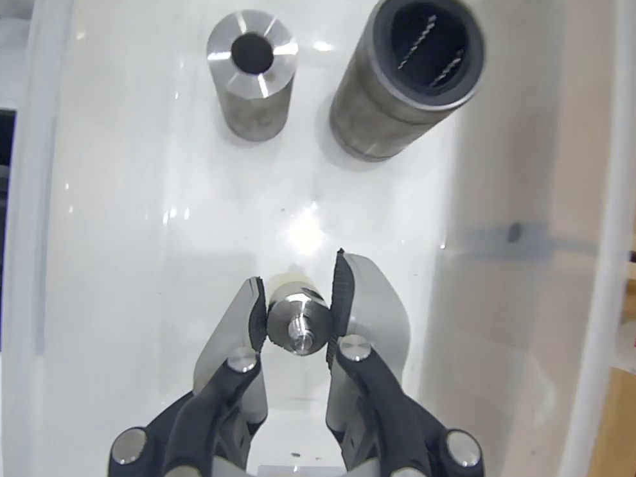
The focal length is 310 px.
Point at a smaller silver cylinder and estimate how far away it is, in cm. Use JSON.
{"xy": [250, 50], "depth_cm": 12.9}
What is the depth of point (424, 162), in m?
0.19
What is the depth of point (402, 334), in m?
0.10
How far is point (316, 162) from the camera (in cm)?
18.3
